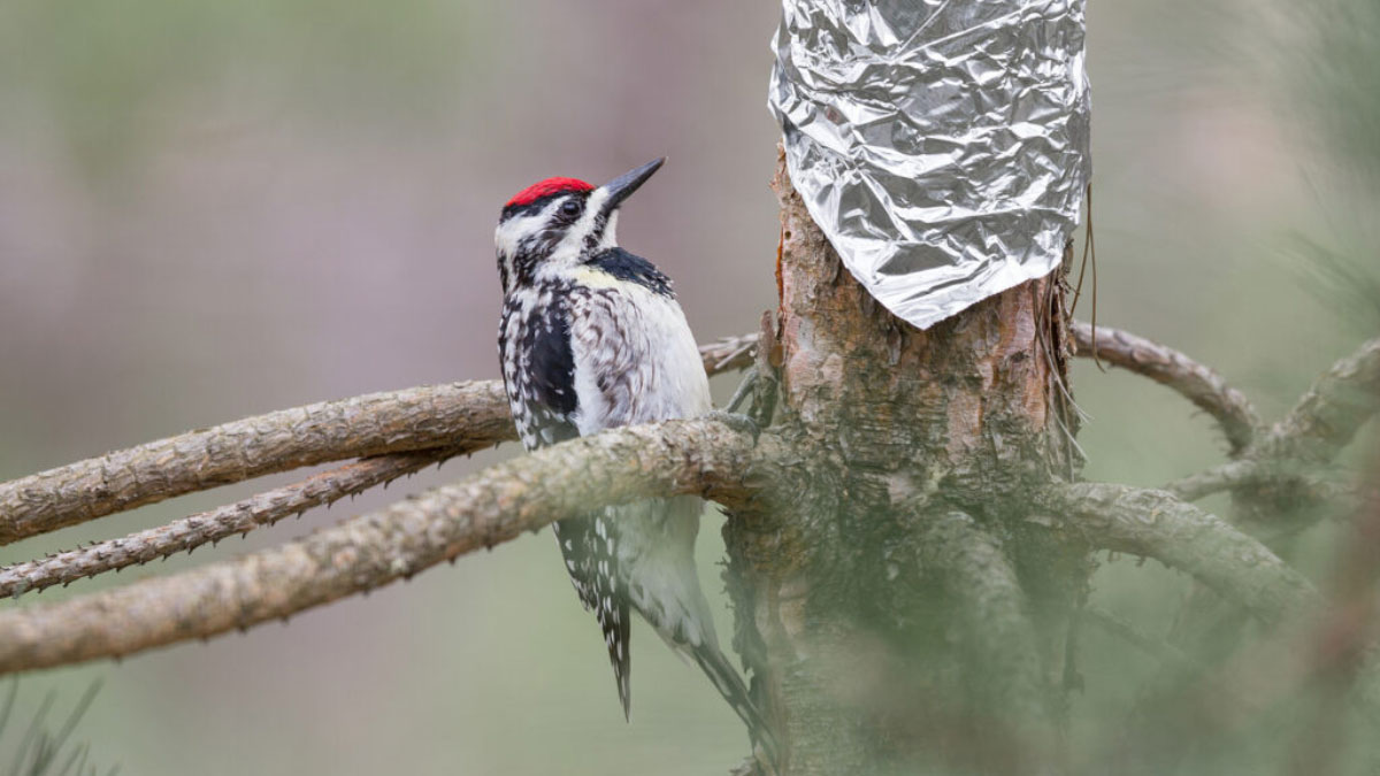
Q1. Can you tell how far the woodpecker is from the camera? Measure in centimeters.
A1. 53.4 cm

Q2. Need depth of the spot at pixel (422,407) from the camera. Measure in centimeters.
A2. 46.6 cm

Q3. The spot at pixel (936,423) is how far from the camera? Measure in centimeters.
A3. 38.9 cm

